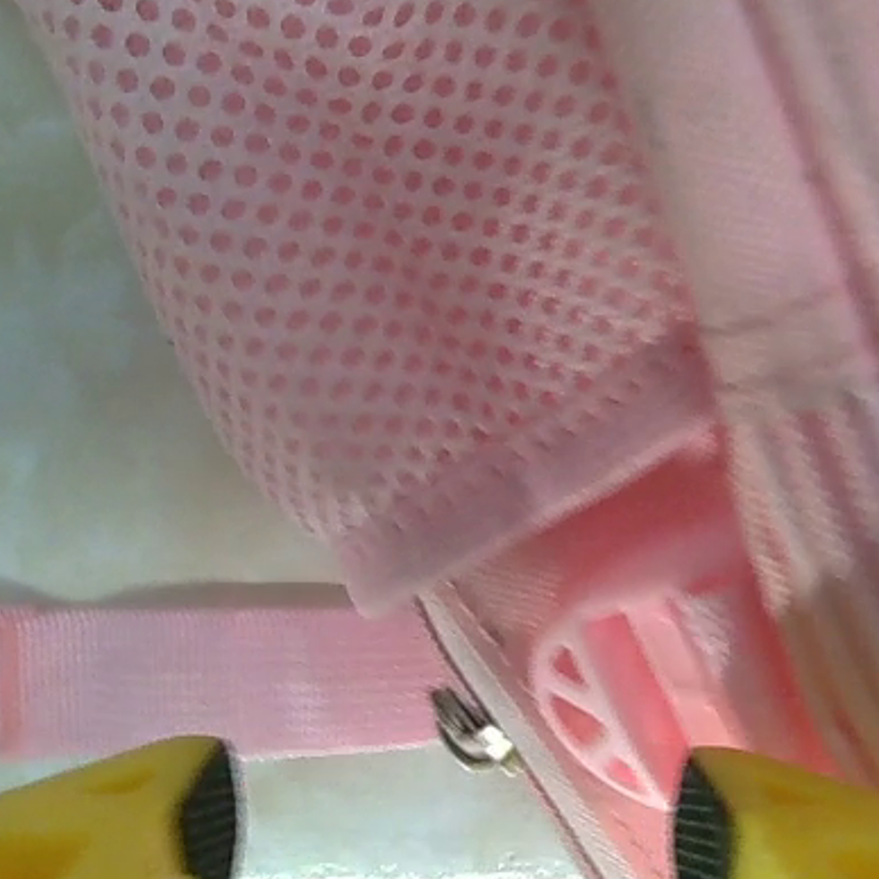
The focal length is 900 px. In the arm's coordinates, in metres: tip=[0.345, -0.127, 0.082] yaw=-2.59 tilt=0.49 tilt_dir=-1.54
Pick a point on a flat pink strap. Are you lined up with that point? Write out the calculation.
Flat pink strap: pixel (171, 683)
Going straight down, the gripper lands at: (356, 641)
Error right in the picture ≈ -0.032 m
Error up in the picture ≈ -0.006 m
Picture right, in the arm's axes = (cos(yaw), sin(yaw)) = (cos(-2.59), sin(-2.59)) = (-0.852, -0.524)
Picture up, in the arm's axes = (-sin(yaw), cos(yaw)) = (0.524, -0.852)
Move = error right * picture right + error up * picture up = -0.032 * (-0.852, -0.524) + (-0.006) * (0.524, -0.852) = (0.024, 0.022) m
New position = tip + move = (0.345, -0.127) + (0.024, 0.022) = (0.369, -0.105) m
Distance to move = sqrt(0.024^2 + 0.022^2) = 0.033 m
Lined up (within 0.02 m)? 0.033 >= 0.02, so no
